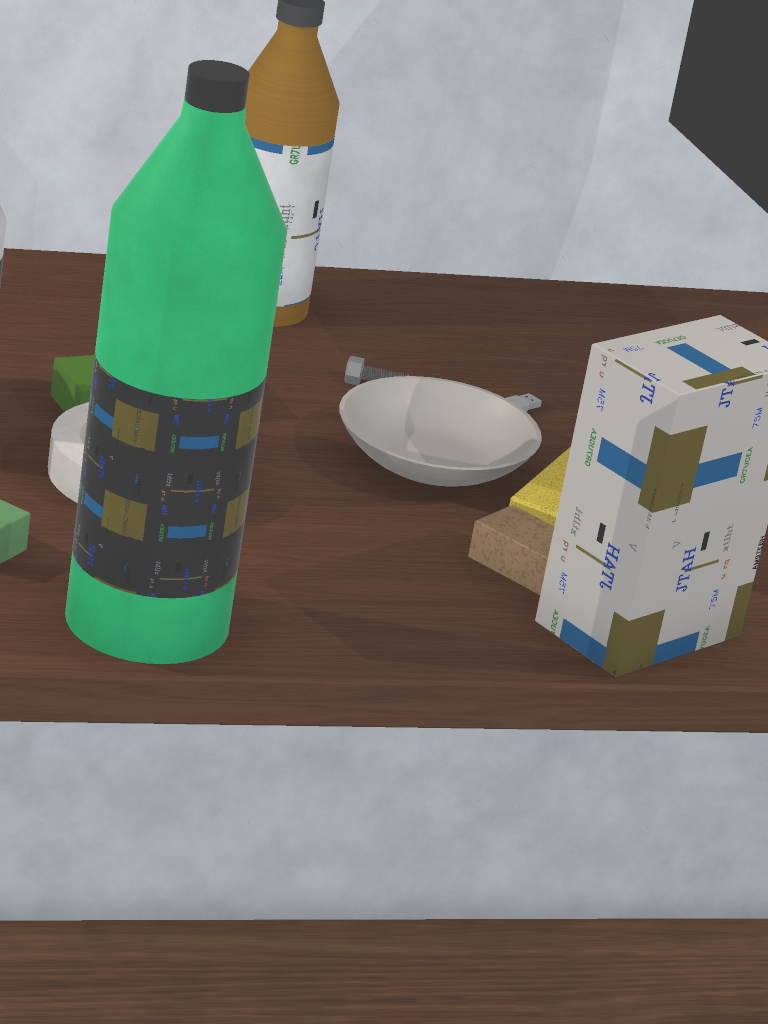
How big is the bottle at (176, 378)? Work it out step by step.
Real span ~ 31.7 cm
Edges: (136, 661), (222, 61)
Span in pixels = sqrt((222 - 136)**2 + (661 - 61)**2) = 606 px
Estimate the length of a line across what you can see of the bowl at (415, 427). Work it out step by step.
Real span ~ 12.1 cm
Edges: (340, 412), (535, 451)
Span in pixels = sqrt((535 - 340)**2 + (451 - 412)**2) = 199 px
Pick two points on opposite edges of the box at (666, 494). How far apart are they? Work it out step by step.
Real span ~ 19.6 cm
Edges: (630, 671), (703, 319)
Span in pixels = sqrt((703 - 630)**2 + (671 - 319)**2) = 359 px
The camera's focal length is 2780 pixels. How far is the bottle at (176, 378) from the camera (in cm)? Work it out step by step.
Distance from the camera = focal length * real span / span in pixels = 2780 * 31.7 / 606 = 145.4 cm
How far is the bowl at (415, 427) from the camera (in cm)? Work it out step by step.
Distance from the camera = focal length * real span / span in pixels = 2780 * 12.1 / 199 = 169.0 cm
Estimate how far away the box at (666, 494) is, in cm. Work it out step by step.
Distance from the camera = focal length * real span / span in pixels = 2780 * 19.6 / 359 = 151.8 cm
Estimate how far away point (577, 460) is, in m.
1.50
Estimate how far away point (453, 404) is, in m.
1.75
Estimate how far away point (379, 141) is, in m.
2.07
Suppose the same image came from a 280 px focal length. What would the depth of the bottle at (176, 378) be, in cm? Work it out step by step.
Distance from the camera = focal length * real span / span in pixels = 280 * 31.7 / 606 = 14.6 cm
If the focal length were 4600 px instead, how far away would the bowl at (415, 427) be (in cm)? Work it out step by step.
Distance from the camera = focal length * real span / span in pixels = 4600 * 12.1 / 199 = 279.7 cm
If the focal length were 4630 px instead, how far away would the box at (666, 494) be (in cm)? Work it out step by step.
Distance from the camera = focal length * real span / span in pixels = 4630 * 19.6 / 359 = 252.8 cm
